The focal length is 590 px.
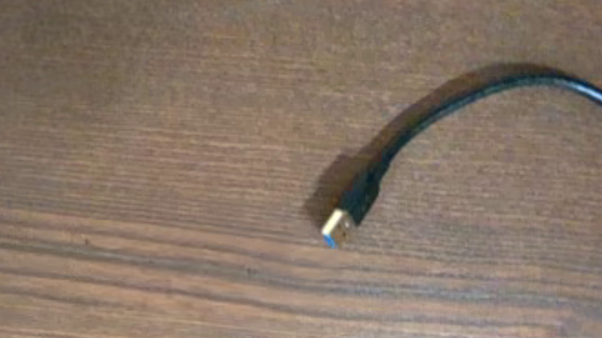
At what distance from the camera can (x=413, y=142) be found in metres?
0.264

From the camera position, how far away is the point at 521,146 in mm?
270

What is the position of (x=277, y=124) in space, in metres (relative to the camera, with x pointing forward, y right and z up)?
(0.258, -0.011, 0.019)

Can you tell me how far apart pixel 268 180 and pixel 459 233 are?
0.083m

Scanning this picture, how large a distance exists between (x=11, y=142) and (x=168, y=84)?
0.073 m

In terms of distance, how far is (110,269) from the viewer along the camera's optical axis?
240 mm

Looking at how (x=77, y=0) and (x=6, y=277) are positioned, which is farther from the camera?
(x=77, y=0)

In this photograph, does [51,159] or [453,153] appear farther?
[453,153]

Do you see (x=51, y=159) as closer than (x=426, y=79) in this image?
Yes

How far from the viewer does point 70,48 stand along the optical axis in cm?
25.2

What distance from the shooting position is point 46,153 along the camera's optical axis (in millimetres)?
244

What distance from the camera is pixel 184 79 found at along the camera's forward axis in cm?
25.6

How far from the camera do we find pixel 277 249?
251 millimetres

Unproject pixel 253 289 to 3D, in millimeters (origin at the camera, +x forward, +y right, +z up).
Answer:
(247, -20, -51)

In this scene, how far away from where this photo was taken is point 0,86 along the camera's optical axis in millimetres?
246

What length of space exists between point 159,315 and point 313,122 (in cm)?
10.5

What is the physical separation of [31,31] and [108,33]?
0.035 m

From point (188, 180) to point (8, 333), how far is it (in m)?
0.101

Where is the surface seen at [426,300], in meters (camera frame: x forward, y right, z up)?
(0.255, 0.051, -0.055)

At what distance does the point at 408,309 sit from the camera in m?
0.254

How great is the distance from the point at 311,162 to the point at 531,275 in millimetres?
102
